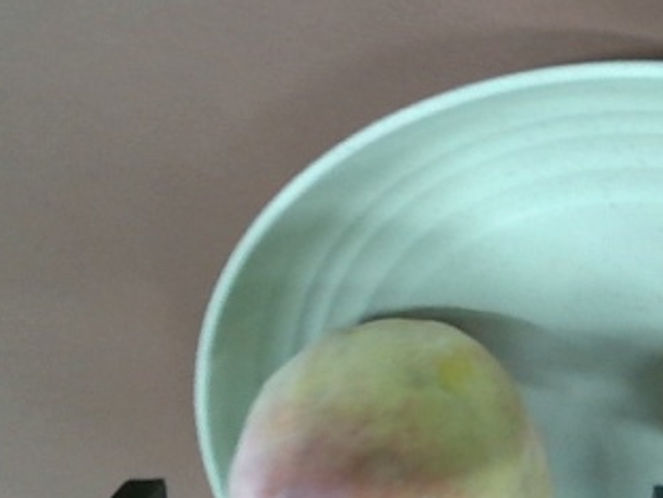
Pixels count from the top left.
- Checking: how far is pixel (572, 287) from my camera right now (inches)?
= 7.5
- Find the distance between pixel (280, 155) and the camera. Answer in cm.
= 21.2
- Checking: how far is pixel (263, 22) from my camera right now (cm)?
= 19.6
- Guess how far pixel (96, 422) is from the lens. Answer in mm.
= 290
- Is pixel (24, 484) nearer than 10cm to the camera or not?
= No
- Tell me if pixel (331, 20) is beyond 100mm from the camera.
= Yes
